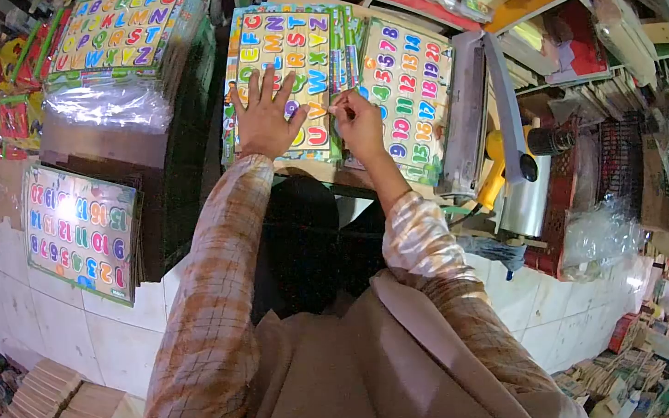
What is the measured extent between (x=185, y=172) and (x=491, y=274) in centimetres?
114.9

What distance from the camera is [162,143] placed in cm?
45.3

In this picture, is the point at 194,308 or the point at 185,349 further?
the point at 194,308

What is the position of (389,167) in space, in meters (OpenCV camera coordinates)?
(0.080, -0.062, 0.410)

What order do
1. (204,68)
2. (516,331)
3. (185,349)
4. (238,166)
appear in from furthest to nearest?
(516,331), (204,68), (238,166), (185,349)

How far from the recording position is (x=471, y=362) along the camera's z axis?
0.171m

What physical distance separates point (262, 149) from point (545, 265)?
98.9 cm

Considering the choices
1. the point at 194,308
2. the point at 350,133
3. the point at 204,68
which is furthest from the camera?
the point at 204,68

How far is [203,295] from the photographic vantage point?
0.741ft

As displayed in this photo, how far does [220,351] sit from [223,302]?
0.167 ft

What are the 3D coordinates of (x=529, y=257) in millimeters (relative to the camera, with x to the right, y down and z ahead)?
(712, 181, 848)

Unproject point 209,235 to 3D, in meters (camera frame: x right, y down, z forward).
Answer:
(-0.132, 0.028, 0.278)

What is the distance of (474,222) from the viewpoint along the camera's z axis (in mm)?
893

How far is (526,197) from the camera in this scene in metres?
0.721

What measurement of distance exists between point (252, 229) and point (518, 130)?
0.438 metres

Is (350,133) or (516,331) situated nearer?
(350,133)

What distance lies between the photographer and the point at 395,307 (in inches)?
11.31

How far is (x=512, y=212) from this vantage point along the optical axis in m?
0.748

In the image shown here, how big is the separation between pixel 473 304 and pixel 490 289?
0.948 m

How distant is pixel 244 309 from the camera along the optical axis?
0.254 meters

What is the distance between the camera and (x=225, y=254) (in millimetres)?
268

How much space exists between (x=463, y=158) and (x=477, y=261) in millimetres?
694
